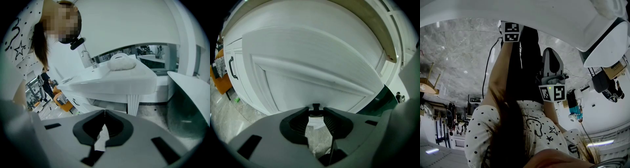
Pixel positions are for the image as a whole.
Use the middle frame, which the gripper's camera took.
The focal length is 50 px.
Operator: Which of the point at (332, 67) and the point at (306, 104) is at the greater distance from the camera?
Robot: point at (306, 104)
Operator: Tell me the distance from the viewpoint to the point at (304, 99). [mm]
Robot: 95
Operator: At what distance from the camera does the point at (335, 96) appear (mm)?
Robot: 94
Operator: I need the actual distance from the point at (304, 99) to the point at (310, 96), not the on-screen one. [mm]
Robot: 16
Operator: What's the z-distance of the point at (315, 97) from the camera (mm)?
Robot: 94
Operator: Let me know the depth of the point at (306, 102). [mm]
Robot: 99
